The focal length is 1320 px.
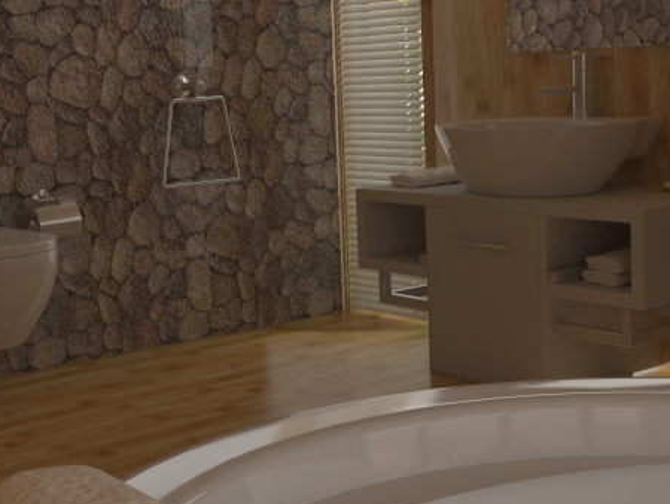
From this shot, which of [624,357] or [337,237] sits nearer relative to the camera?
[624,357]

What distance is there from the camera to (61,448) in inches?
138

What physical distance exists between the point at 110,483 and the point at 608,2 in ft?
11.8

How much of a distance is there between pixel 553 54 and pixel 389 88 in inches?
31.1

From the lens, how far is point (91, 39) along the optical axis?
443 cm

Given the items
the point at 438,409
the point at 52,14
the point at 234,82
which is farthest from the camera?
the point at 234,82

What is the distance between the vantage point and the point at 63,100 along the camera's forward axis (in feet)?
14.4

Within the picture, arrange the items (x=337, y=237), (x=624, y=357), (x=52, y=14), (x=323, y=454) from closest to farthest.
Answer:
1. (x=323, y=454)
2. (x=624, y=357)
3. (x=52, y=14)
4. (x=337, y=237)

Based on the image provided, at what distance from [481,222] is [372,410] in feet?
9.22

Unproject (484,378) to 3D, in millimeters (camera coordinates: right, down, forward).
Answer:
(446, 379, 4048)

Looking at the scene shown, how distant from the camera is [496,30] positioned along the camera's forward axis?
177 inches

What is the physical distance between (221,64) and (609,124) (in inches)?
61.4

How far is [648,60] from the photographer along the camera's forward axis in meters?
4.06

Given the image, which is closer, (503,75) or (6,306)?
(6,306)

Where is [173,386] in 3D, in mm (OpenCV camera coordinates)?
(-510, 426, 4146)

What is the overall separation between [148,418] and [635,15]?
188cm

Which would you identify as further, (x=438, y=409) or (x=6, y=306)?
(x=6, y=306)

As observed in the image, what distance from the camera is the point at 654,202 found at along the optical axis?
3.68m

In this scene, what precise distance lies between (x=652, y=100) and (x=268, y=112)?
4.84 ft

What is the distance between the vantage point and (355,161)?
5.14 meters

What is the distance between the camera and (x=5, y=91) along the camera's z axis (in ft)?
13.9

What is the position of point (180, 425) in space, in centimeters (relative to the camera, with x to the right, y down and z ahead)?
(-43, 49, 370)

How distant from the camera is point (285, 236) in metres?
5.04
